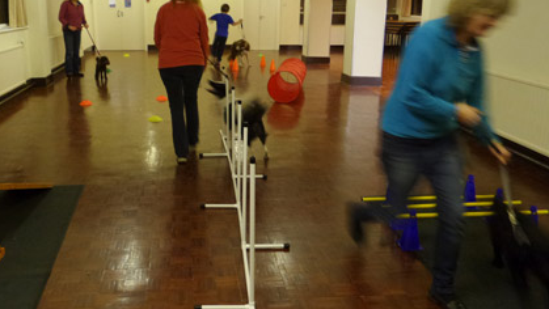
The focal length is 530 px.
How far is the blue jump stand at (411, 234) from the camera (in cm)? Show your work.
Edges: (409, 212), (414, 252)
Actual size ~ 24.1 cm
Size in pixels = sqrt((414 - 409)**2 + (252 - 212)**2) = 40 px
Depth = focal length * actual size / size in pixels = 530 * 24.1 / 40 = 319.3 cm
